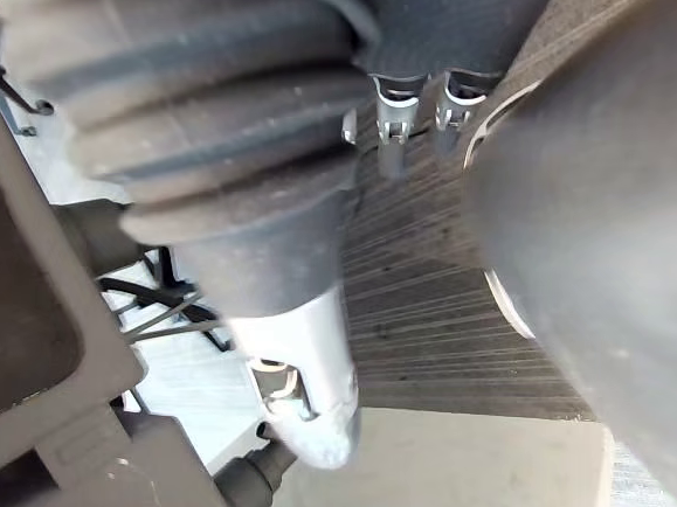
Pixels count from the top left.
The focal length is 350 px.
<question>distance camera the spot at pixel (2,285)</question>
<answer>about 186 millimeters</answer>
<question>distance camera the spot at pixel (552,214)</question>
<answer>about 123 millimeters</answer>
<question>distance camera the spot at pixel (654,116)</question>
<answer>about 87 millimeters</answer>
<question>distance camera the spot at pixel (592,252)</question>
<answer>about 107 millimeters</answer>
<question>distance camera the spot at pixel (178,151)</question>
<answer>about 55 millimeters</answer>
